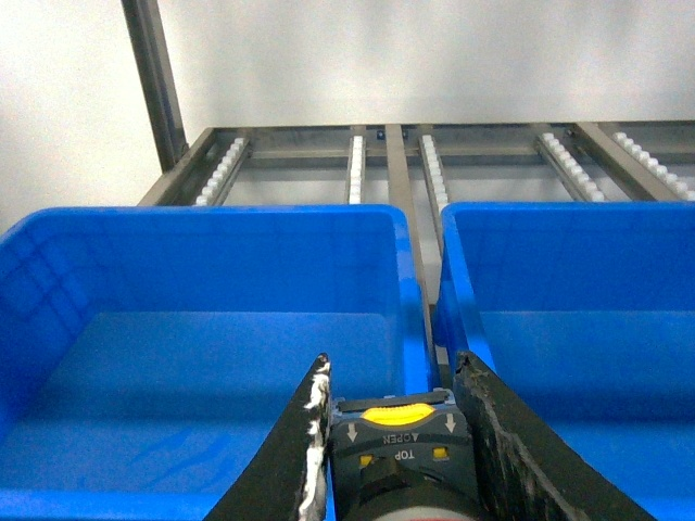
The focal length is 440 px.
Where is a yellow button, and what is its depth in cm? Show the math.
Location: (406, 415)
Opposite edges: (364, 418), (432, 412)
Size in the image = √((432 - 364)² + (418 - 412)²) = 68 px
Real size ≈ 1.3 cm
Distance from the camera = focal length × real size / size in the image = 440 × 1.3 / 68 = 8.4 cm
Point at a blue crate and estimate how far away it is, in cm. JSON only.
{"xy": [163, 330], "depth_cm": 54.4}
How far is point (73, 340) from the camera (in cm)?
52.8
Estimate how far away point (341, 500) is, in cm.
8.0
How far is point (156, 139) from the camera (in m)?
0.897
